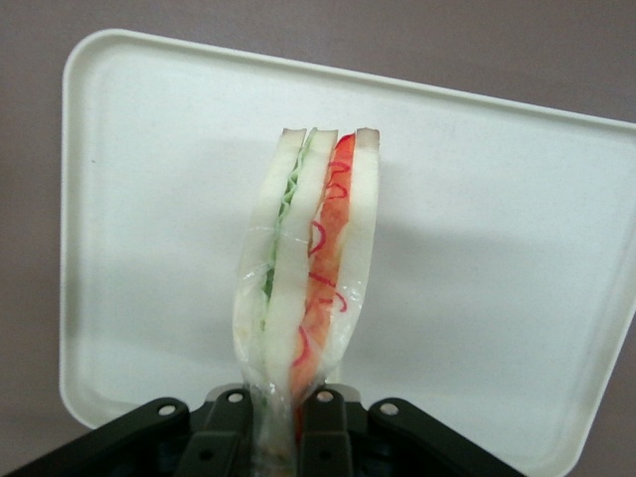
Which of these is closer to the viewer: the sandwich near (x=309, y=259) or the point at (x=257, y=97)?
sandwich near (x=309, y=259)
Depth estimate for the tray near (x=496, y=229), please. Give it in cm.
25.5
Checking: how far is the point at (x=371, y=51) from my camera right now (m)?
0.230
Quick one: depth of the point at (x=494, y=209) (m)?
0.252
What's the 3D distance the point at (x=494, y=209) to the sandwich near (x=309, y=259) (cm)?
16.3
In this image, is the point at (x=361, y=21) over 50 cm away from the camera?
No.
